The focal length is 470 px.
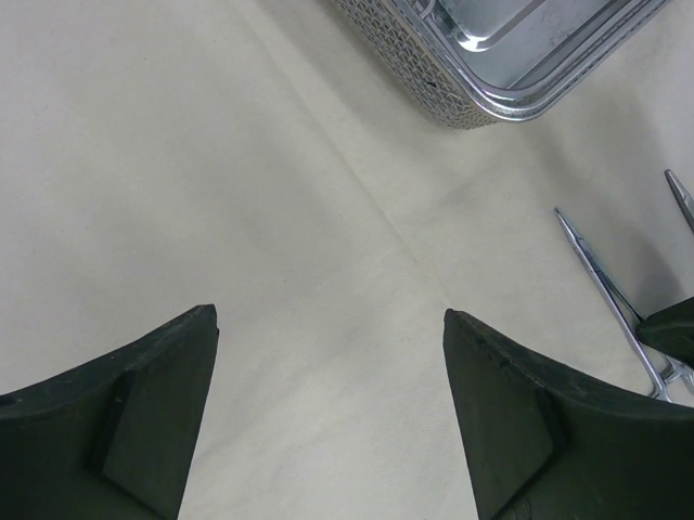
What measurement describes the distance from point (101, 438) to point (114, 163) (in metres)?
0.204

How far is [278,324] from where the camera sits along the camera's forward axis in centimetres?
26.1

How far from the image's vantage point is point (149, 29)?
243 mm

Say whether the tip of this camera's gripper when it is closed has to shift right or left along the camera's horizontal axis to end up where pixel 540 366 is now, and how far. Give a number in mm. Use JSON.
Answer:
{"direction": "right", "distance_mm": 45}

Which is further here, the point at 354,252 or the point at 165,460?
the point at 354,252

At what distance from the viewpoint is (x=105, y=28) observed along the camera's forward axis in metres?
0.240

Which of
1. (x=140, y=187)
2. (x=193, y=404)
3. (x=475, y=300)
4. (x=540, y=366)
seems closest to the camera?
(x=540, y=366)

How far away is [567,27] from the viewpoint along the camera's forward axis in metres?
0.271

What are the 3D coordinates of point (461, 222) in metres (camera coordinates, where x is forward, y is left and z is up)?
(0.271, -0.066, 0.021)

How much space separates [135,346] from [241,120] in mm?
173

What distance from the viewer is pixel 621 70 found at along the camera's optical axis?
0.278m

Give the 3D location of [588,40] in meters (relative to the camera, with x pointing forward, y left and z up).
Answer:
(0.213, -0.109, 0.099)

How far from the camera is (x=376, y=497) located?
275 millimetres

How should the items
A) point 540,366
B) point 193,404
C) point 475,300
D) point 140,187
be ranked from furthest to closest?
point 475,300, point 140,187, point 193,404, point 540,366

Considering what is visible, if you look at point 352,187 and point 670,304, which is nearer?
point 352,187

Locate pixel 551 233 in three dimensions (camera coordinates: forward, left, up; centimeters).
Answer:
(27.9, -12.1, 1.6)

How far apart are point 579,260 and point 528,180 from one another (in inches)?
2.29

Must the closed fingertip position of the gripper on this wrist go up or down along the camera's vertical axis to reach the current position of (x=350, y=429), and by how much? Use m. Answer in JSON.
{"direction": "down", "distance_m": 0.079}

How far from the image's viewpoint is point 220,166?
252mm

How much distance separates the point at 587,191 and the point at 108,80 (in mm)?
275

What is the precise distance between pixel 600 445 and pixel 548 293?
23.4 centimetres

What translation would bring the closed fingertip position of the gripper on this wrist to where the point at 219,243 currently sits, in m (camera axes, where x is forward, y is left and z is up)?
(0.105, 0.064, 0.028)

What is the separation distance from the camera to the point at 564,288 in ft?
0.926

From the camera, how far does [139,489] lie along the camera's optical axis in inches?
3.57

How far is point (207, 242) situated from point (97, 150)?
2.94 inches

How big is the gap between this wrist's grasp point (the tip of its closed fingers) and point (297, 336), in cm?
11.8

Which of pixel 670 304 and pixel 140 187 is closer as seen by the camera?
pixel 140 187
